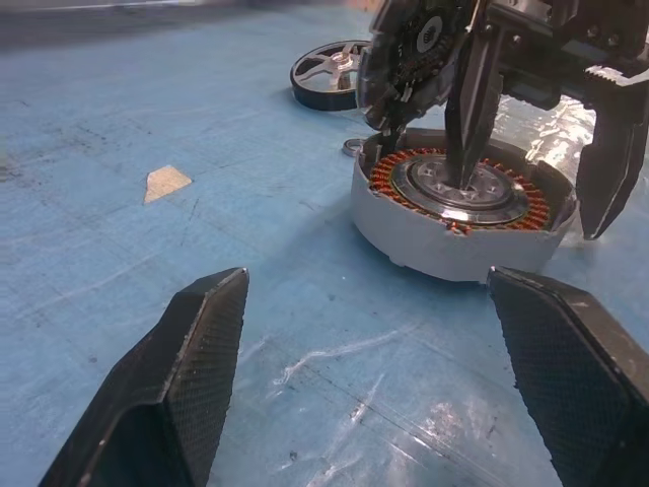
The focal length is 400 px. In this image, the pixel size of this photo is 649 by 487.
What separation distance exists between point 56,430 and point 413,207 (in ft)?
0.45

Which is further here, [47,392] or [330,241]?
[330,241]

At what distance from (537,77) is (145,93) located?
0.27 m

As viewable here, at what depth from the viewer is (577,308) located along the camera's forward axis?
7.2cm

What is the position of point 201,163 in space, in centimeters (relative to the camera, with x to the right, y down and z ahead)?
(-7.2, -4.7, 22.9)

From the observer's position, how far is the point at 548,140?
0.29m

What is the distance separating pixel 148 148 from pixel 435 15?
0.569 feet

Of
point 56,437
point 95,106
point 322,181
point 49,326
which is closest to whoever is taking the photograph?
point 56,437

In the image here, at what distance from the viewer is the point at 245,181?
0.712 ft

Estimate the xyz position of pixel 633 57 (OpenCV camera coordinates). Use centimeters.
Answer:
(12.6, -7.8, 16.3)

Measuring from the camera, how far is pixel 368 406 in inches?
4.76

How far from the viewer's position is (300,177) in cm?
22.4

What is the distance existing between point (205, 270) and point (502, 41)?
153 millimetres

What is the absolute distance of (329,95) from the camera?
296mm

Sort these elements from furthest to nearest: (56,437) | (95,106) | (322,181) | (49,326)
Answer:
(95,106) > (322,181) > (49,326) > (56,437)

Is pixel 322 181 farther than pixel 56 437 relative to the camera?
Yes

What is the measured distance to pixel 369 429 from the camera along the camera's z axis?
116 millimetres

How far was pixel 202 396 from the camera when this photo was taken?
7.1 cm

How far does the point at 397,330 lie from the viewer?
0.14m

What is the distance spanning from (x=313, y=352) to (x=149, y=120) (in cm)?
21.8

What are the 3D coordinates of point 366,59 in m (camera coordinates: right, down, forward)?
(0.015, -0.072, 0.153)

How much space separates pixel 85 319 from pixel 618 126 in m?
0.23

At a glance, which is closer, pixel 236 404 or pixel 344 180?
pixel 236 404
